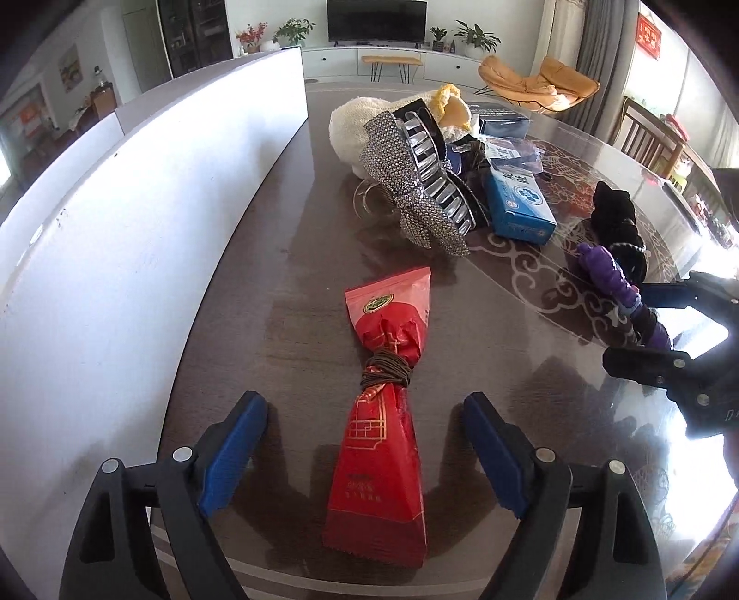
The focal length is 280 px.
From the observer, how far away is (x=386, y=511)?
0.07 m

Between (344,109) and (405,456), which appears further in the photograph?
(344,109)

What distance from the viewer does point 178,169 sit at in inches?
4.08

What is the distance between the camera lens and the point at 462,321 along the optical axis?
141 mm

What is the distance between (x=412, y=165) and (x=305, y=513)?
0.532ft

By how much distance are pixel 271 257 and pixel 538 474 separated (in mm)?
169

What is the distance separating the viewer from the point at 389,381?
10.1 centimetres

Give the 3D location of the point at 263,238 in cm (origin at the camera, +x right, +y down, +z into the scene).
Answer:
(-6.4, -5.3, 17.2)

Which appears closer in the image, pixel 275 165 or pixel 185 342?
pixel 185 342

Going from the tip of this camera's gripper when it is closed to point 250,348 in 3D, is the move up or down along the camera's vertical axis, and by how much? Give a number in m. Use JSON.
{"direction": "up", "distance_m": 0.021}

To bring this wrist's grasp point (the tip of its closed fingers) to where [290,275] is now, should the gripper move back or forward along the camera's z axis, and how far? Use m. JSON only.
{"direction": "forward", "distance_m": 0.026}

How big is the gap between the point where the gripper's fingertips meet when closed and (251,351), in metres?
0.06

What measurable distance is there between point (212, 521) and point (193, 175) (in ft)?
0.56

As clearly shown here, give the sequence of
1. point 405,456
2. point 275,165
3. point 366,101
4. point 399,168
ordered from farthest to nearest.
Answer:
point 275,165 > point 366,101 > point 399,168 > point 405,456

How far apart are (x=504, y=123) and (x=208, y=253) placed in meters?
0.32

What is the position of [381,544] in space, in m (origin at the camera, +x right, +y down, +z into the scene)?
(0.007, 0.074, 0.072)

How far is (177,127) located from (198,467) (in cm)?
14.4

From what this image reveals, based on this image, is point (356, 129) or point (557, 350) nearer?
point (557, 350)

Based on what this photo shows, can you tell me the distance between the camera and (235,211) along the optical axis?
173 mm

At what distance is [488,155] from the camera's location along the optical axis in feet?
0.63

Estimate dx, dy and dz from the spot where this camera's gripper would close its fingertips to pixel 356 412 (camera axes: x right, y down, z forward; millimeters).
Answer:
(-2, -3, -36)

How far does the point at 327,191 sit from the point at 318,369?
0.452 feet

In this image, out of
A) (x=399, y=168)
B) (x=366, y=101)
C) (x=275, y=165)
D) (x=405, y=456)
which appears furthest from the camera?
(x=275, y=165)

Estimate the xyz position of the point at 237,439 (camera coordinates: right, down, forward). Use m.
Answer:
(-0.043, 0.041, 0.085)

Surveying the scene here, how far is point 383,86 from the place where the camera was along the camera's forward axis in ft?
1.25

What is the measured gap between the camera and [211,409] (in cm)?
11.8

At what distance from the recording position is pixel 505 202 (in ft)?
0.51
